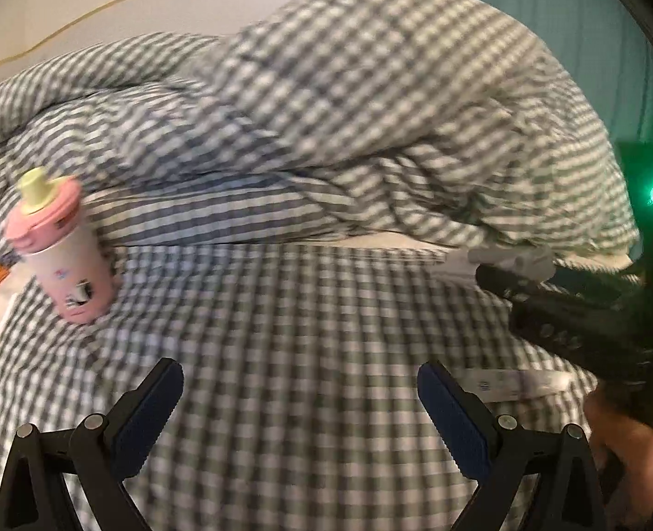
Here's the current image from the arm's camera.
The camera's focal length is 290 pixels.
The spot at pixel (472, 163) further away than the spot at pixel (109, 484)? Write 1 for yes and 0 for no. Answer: 1
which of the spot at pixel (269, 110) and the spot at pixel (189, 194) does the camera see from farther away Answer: The spot at pixel (189, 194).
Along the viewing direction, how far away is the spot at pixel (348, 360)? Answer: About 0.212 m.
